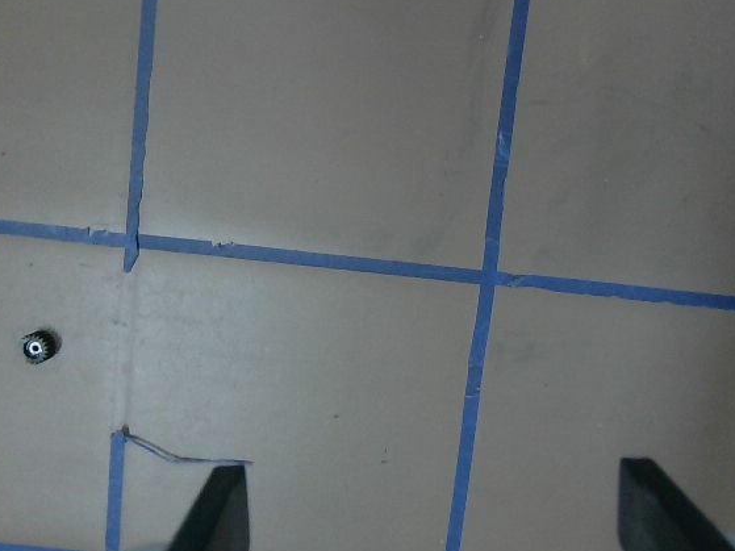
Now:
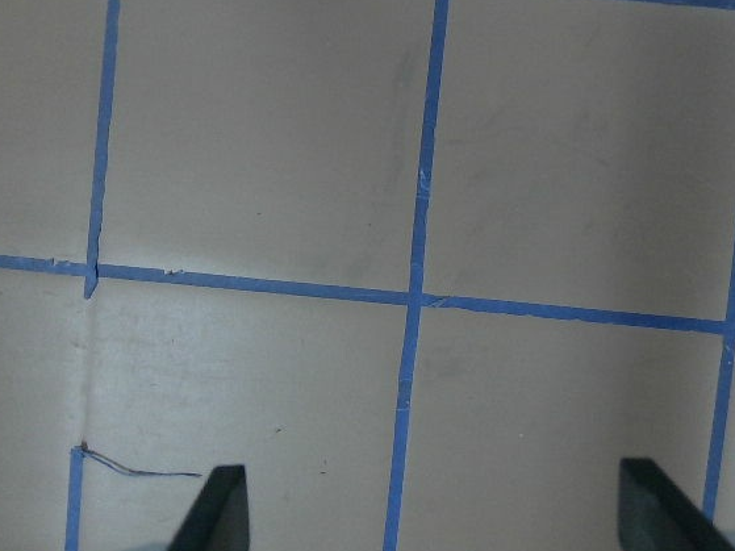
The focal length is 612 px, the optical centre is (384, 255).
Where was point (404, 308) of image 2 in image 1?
[476, 287]
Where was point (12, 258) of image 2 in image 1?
[44, 226]
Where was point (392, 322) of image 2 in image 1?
[463, 302]
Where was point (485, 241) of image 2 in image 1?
[569, 214]
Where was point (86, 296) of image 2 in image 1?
[126, 269]
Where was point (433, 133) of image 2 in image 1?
[514, 92]
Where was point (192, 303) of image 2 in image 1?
[243, 278]
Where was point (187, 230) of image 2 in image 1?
[237, 198]
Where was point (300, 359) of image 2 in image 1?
[361, 341]
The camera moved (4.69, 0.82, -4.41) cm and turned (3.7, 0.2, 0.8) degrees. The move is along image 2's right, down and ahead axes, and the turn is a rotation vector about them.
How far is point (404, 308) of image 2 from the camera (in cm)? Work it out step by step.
In image 1: (476, 287)
Lens distortion: small
Corrected for the turn = (476, 287) rotated by (-3.7, -0.2, -0.8) degrees = (475, 326)
Shift in x = 475 − 404 = 71 px
Pixels from centre = 475 − 384 = 91 px
Depth = (focal length × move right − pixels from centre × move ahead) / shift = (612 × 4.69 − 91 × (-4.41)) / 71 = (2870.28 − (-401.31)) / 71 = 3271.59 / 71 = 46.1 cm
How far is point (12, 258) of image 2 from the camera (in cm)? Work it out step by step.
In image 1: (44, 226)
Lens distortion: small
Corrected for the turn = (44, 226) rotated by (-3.7, -0.2, -0.8) degrees = (41, 270)
Shift in x = 41 − 12 = 29 px
Pixels from centre = 41 − 384 = -343 px
Depth = (focal length × move right − pixels from centre × move ahead) / shift = (612 × 4.69 − (-343) × (-4.41)) / 29 = (2870.28 − 1512.63) / 29 = 1357.65 / 29 = 46.8 cm
